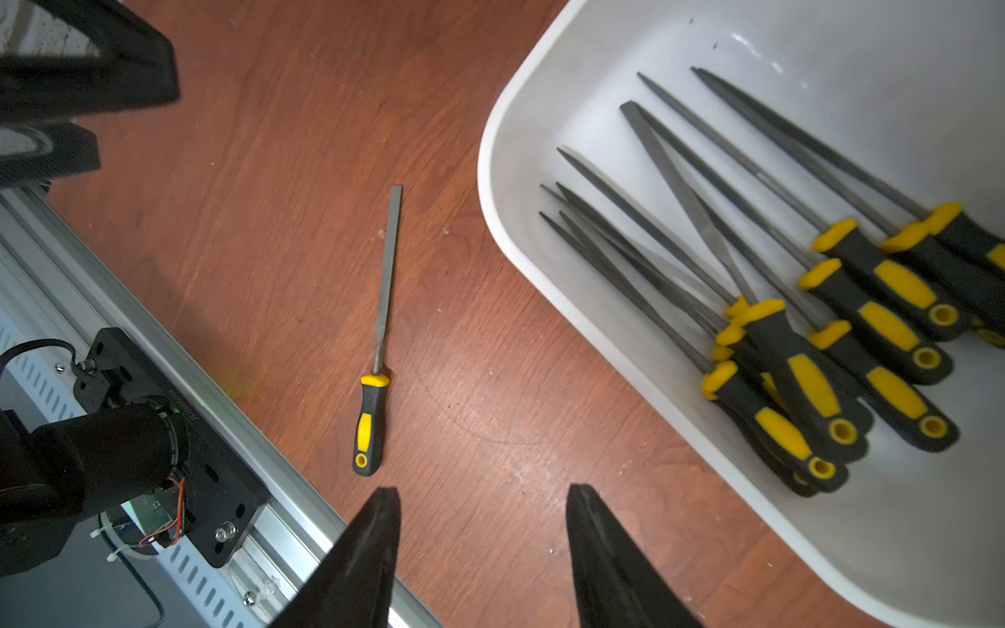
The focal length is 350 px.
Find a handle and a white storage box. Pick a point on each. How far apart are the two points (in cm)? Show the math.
Handle: pixel (371, 426), depth ≈ 22.0 cm
White storage box: pixel (884, 75), depth ≈ 15.0 cm
Difference across the image ≈ 29.1 cm
Depth difference = 22.0 - 15.0 = 7.0 cm
Total distance = sqrt(difference across the image^2 + depth difference^2) = sqrt(29.1^2 + 7.0^2) = 29.9 cm
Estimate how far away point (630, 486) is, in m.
0.20
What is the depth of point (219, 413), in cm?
26.4
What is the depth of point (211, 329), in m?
0.26
